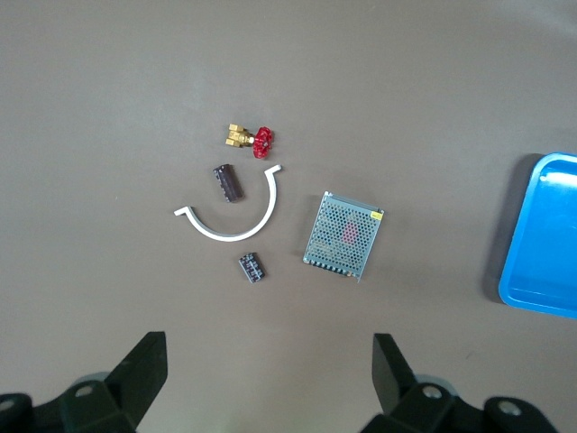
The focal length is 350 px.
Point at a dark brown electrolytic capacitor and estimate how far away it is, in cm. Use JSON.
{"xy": [225, 173], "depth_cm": 58.5}
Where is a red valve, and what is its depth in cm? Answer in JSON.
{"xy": [263, 139], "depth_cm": 55.6}
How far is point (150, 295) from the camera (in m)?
0.650
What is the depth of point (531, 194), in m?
0.556
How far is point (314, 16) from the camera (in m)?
0.562
